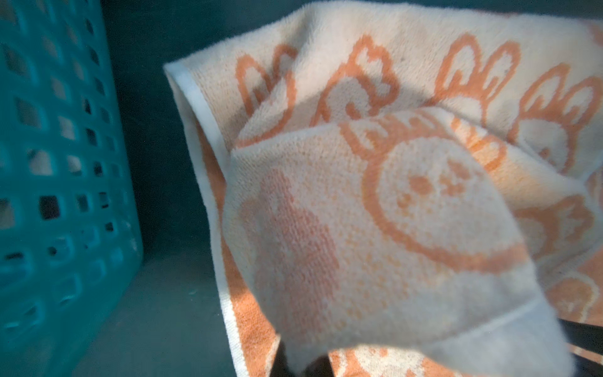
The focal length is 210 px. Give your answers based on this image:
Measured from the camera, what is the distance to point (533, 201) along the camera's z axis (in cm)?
11.4

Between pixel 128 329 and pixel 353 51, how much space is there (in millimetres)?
185

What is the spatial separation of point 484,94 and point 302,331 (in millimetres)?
140

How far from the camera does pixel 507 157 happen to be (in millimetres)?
112

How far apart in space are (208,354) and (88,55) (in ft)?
0.493

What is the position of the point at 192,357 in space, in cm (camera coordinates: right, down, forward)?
(-6.3, 8.7, 12.6)

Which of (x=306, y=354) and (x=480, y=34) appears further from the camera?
(x=480, y=34)

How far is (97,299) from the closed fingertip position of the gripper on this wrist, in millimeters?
76

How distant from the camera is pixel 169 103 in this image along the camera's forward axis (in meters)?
0.108

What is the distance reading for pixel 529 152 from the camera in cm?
11.5

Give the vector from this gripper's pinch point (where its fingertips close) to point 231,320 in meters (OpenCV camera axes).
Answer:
(-0.036, 0.011, 0.023)

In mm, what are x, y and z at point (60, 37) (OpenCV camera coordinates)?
(-81, -52, 72)

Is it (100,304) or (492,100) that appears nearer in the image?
(100,304)

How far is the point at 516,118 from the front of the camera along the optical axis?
11.5cm

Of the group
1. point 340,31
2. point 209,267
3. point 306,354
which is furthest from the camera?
point 209,267

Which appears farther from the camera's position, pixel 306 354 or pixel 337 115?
pixel 337 115

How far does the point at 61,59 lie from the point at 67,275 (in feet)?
0.222

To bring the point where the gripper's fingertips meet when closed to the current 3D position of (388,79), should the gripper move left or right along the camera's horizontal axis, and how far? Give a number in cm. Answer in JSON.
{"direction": "right", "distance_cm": 4.7}

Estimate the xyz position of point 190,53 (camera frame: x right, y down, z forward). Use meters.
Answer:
(-0.054, -0.069, 0.106)

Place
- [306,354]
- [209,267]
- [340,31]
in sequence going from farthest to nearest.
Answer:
[209,267]
[340,31]
[306,354]

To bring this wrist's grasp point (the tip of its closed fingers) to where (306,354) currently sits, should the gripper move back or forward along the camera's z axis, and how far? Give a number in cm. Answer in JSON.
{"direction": "back", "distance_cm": 2.3}

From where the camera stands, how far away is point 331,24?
9.8 centimetres

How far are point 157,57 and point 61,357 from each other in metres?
0.117

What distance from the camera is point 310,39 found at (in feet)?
0.323

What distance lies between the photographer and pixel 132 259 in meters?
0.099

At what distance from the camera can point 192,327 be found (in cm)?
12.3

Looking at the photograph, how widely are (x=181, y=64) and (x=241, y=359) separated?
14.7 centimetres
